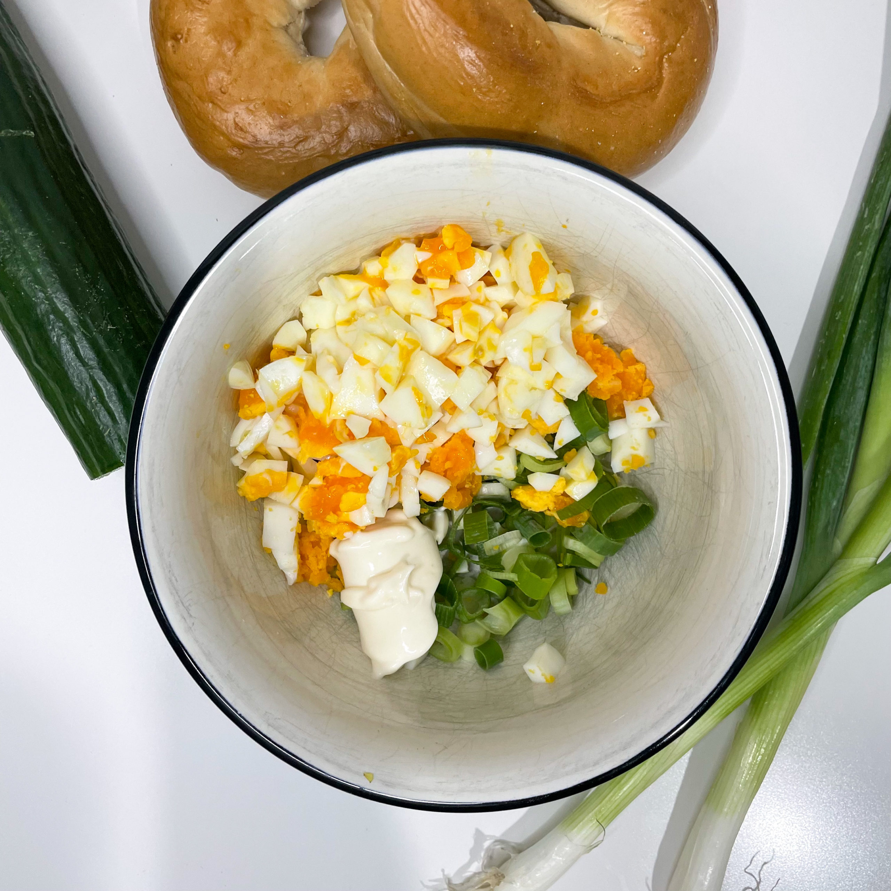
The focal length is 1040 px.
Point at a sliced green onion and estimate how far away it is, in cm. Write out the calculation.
Position in the image: (617, 505)
Edge pixels: (592, 516), (654, 507)
Size in pixels = sqrt((654 - 592)^2 + (516 - 507)^2) = 63 px
True size: about 1.8 cm
Depth = focal length * true size / size in pixels = 1040 * 1.8 / 63 = 29.7 cm
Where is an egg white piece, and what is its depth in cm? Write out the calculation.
Position in the image: (365, 454)
Edge pixels: (334, 450), (390, 457)
Size in pixels = sqrt((390 - 334)^2 + (457 - 450)^2) = 56 px
True size: about 1.5 cm
Depth = focal length * true size / size in pixels = 1040 * 1.5 / 56 = 27.9 cm
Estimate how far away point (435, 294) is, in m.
0.277
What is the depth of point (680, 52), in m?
0.283
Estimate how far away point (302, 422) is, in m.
0.282
